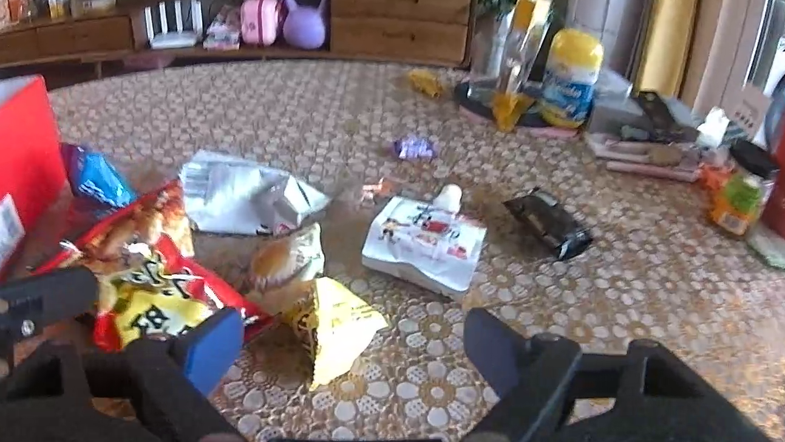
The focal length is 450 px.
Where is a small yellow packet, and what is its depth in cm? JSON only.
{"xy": [330, 320], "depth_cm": 22.0}
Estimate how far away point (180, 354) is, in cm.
9.1
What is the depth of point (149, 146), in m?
0.430
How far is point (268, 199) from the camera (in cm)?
31.7
